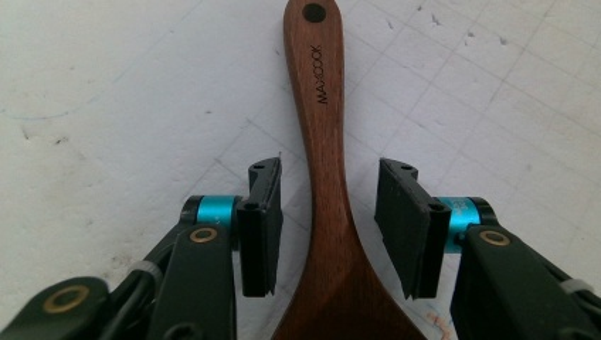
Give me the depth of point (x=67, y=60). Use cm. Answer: I'd estimate 12.9 cm.
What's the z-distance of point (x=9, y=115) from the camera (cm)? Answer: I'd say 12.1 cm.
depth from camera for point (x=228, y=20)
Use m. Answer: Around 0.136 m.
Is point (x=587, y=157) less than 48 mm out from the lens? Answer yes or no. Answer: No.
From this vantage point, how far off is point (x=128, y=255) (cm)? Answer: Approximately 10.5 cm.
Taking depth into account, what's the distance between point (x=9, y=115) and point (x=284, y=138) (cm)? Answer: That's roughly 10.9 cm.
